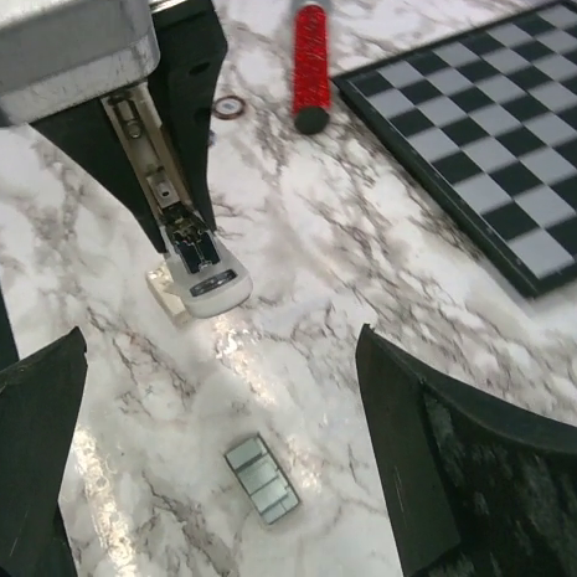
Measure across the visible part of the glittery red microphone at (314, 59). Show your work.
True size ~ 3.5 cm
Edge pixels: (295, 59), (327, 59)
Size in pixels = 327 - 295 = 32 px
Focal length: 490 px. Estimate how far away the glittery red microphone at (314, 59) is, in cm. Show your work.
Depth = focal length * true size / size in pixels = 490 * 3.5 / 32 = 53.6 cm
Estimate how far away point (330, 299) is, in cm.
40.2
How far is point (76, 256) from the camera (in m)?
0.453
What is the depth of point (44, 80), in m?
0.096
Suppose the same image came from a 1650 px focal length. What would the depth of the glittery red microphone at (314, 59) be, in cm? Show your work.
Depth = focal length * true size / size in pixels = 1650 * 3.5 / 32 = 180.5 cm
